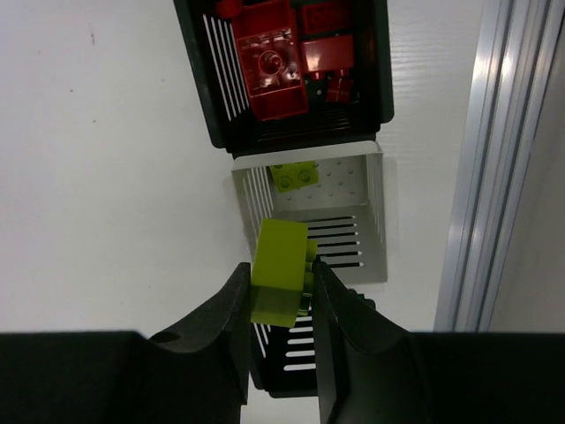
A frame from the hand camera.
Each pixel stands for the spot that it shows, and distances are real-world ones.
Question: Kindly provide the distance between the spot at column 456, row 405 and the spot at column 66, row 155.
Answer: Close to 0.339 metres.

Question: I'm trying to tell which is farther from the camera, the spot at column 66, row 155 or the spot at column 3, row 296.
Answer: The spot at column 3, row 296, I'd say.

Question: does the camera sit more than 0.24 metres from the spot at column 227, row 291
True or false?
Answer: false

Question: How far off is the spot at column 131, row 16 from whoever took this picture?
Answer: Approximately 0.243 metres.

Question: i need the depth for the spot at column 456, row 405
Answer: The spot at column 456, row 405 sits about 0.033 metres away.

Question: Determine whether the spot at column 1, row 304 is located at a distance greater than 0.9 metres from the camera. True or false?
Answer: false

